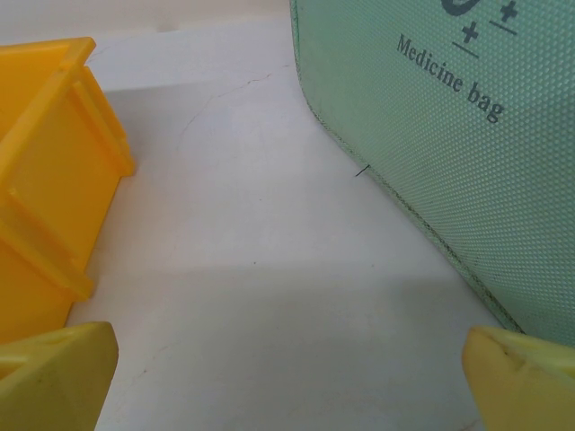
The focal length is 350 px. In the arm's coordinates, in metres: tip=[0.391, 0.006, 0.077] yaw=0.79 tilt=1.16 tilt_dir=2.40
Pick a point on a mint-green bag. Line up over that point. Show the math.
Mint-green bag: pixel (449, 117)
Spot straight below the gripper: (303, 397)
Offset right in the image ≈ 0.058 m
Offset up in the image ≈ 0.075 m
Image right, in the arm's axes = (cos(yaw), sin(yaw)) = (cos(0.79), sin(0.79)) = (0.704, 0.710)
Image up, in the arm's axes = (-sin(yaw), cos(yaw)) = (-0.710, 0.704)
Move = offset right * image right + offset up * image up = 0.058 * (0.704, 0.710) + 0.075 * (-0.710, 0.704) = (-0.012, 0.094) m
New position = tip + move = (0.391, 0.006) + (-0.012, 0.094) = (0.379, 0.100) m
Distance to move = sqrt((-0.012)^2 + 0.094^2) = 0.095 m
Lined up before moving (within 0.02 m)? 0.095 >= 0.02, so no
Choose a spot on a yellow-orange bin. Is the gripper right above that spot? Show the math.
Yellow-orange bin: pixel (49, 162)
Spot straight below the gripper: (303, 397)
Offset right in the image ≈ -0.111 m
Offset up in the image ≈ 0.085 m
Image right, in the arm's axes = (cos(yaw), sin(yaw)) = (cos(0.79), sin(0.79)) = (0.704, 0.710)
Image up, in the arm's axes = (-sin(yaw), cos(yaw)) = (-0.710, 0.704)
Move = offset right * image right + offset up * image up = -0.111 * (0.704, 0.710) + 0.085 * (-0.710, 0.704) = (-0.138, -0.019) m
New position = tip + move = (0.391, 0.006) + (-0.138, -0.019) = (0.253, -0.013) m
Distance to move = sqrt((-0.138)^2 + (-0.019)^2) = 0.139 m
Lined up (within 0.02 m)? 0.139 >= 0.02, so no
